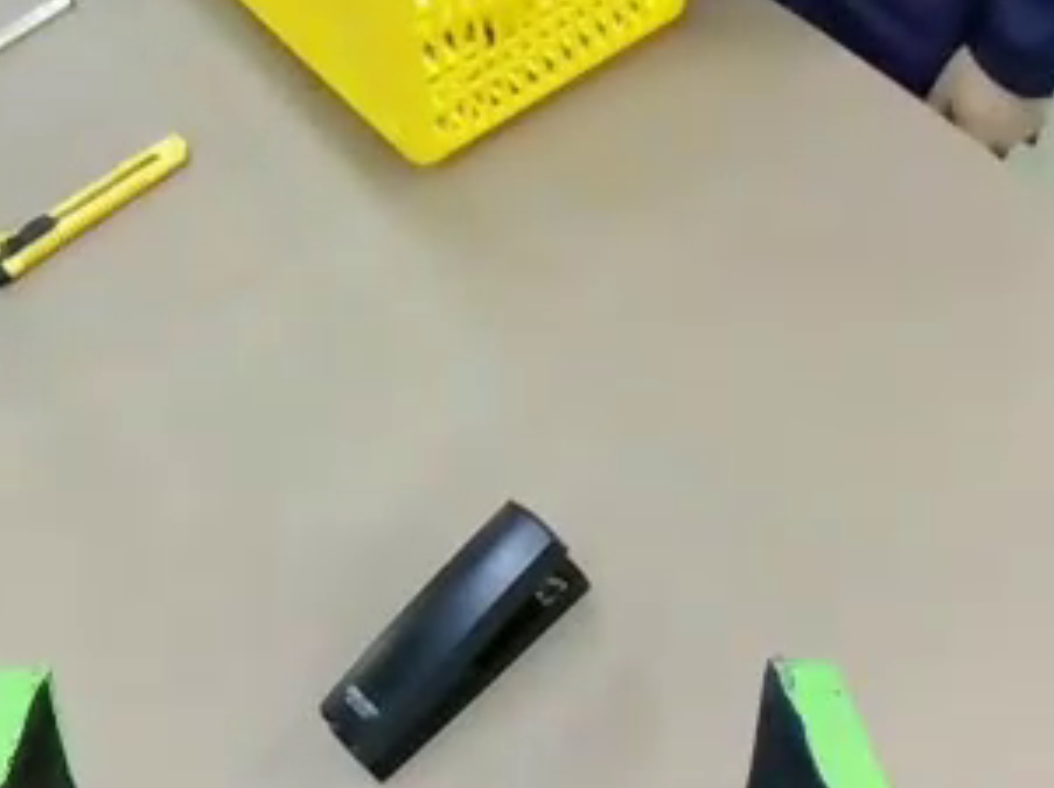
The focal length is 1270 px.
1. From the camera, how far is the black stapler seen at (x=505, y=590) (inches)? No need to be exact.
19 in
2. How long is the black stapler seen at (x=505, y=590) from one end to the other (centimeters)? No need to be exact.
11 cm
